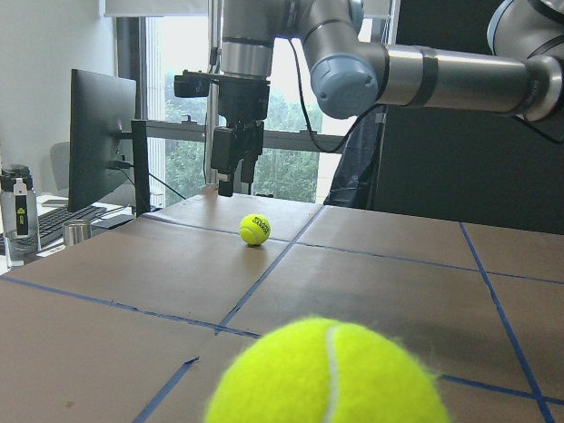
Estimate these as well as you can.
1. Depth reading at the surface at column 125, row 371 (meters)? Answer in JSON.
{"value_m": 0.481}
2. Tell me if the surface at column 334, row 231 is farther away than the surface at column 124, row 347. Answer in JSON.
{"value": true}
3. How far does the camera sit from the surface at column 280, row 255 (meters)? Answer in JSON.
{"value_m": 0.880}
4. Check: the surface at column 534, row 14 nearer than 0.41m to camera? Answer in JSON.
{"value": false}
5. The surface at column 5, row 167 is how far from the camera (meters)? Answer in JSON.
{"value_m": 0.917}
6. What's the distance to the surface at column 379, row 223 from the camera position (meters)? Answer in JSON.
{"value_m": 1.162}
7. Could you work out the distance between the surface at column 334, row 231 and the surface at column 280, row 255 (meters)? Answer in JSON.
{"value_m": 0.237}
